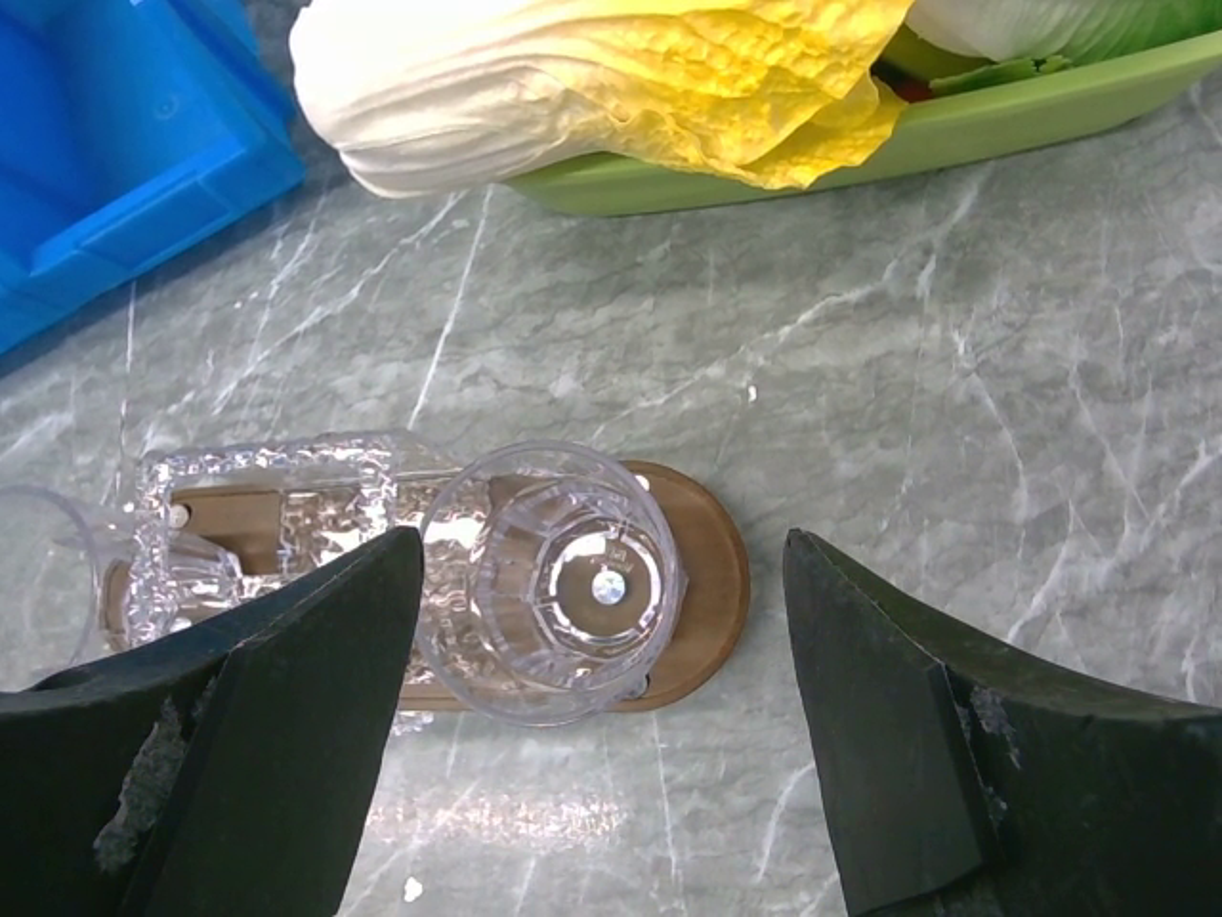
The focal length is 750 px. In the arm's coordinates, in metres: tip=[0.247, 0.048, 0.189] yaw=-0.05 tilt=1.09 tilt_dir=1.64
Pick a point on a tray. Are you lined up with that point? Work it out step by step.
Tray: at (703, 574)
Spot straight below the gripper: (703, 578)
Gap right in the image ~ 0.001 m
Gap up in the image ~ 0.001 m
Image right, in the arm's axes = (cos(yaw), sin(yaw)) = (cos(-0.05), sin(-0.05)) = (0.999, -0.050)
Image up, in the arm's axes = (-sin(yaw), cos(yaw)) = (0.050, 0.999)
Move = gap right * image right + gap up * image up = 0.001 * (0.999, -0.050) + 0.001 * (0.050, 0.999) = (0.001, 0.001) m
New position = tip + move = (0.247, 0.048) + (0.001, 0.001) = (0.248, 0.049) m
Distance to move = sqrt(0.001**2 + 0.001**2) = 0.001 m
Lined up (within 0.02 m)? 0.001 < 0.02, so yes
